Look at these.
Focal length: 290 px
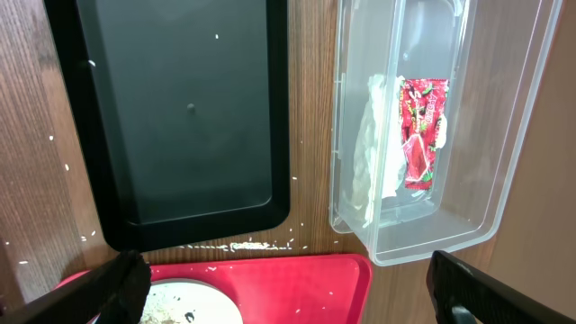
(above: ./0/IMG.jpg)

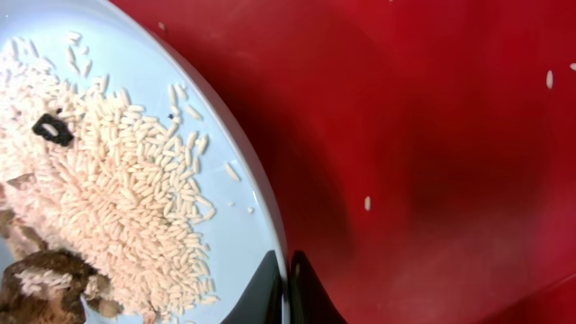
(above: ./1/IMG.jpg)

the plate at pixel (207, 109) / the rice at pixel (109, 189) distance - 5.9 centimeters
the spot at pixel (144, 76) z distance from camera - 10.8 centimeters
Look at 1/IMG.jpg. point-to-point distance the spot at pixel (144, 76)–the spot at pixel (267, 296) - 9.1 centimeters
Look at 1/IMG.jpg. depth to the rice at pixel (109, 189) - 12.5 centimeters
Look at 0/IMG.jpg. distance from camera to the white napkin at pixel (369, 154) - 30.3 centimeters
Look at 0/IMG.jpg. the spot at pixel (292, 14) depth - 30.3 centimeters
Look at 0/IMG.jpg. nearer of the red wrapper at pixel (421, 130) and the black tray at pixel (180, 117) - The black tray
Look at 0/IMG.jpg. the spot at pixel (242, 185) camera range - 34.1 centimeters
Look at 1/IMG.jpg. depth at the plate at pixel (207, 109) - 10.8 centimeters
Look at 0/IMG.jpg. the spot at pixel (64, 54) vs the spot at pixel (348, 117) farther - The spot at pixel (348, 117)
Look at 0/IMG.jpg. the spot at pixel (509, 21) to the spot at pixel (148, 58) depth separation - 5.1 centimeters
